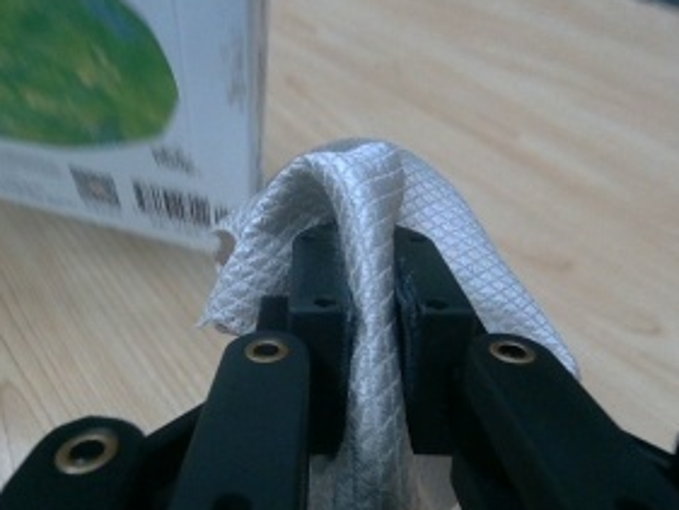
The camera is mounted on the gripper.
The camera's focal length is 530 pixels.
[INFO] deeper object, the point at (421, 407) vs the point at (595, 206): The point at (595, 206)
[INFO] camera-nearest of the cloth seen at (363, 216) and the point at (573, 83): The cloth seen at (363, 216)
[INFO] measured depth of the point at (598, 315): 23 centimeters
[INFO] nearer of the point at (117, 6) and the point at (39, 167): The point at (117, 6)
[INFO] the point at (363, 182) camera depth: 9 centimeters
